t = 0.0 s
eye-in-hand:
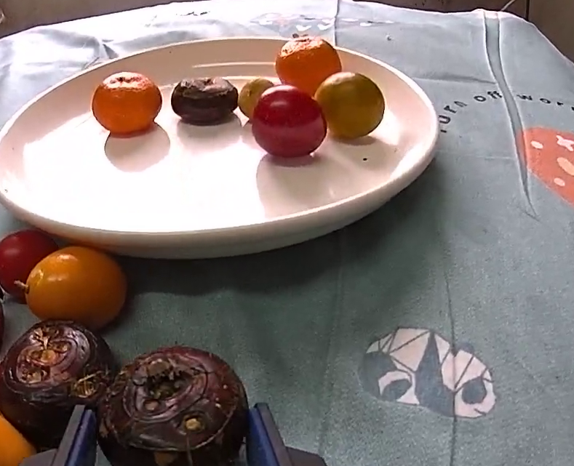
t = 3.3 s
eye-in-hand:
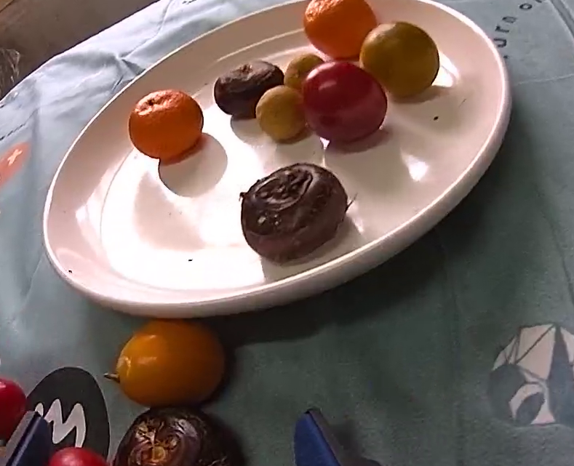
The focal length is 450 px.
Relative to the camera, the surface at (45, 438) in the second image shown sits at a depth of 4 inches.
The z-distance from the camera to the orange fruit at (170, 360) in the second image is 6 inches.
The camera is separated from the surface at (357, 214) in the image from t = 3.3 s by 7 inches.
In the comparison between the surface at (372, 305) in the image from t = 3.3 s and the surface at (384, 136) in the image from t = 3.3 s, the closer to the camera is the surface at (372, 305) in the image from t = 3.3 s.
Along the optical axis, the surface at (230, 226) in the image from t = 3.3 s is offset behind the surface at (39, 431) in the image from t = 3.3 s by 4 inches.
